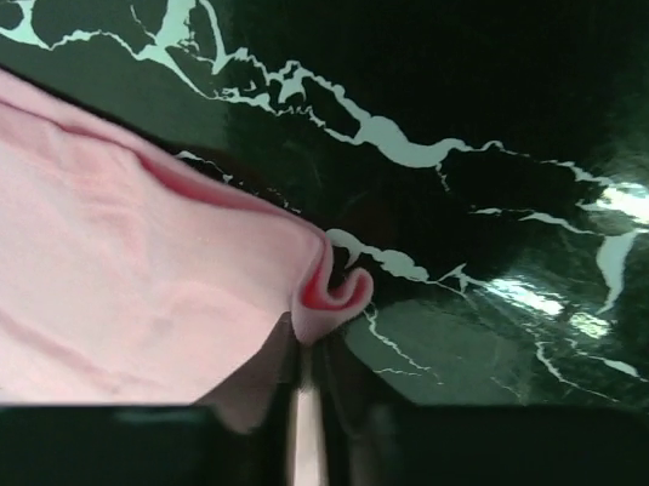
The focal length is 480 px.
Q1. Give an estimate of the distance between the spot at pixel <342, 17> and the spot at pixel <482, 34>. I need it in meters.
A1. approx. 0.025 m

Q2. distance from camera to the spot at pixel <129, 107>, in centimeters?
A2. approx. 12.6 cm

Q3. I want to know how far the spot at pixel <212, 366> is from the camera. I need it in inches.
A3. approx. 7.9 in

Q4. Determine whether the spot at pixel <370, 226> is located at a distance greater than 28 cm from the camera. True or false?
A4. false

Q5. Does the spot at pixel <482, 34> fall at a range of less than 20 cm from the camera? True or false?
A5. true

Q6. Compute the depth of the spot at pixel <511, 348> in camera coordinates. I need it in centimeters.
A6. approx. 12.4 cm

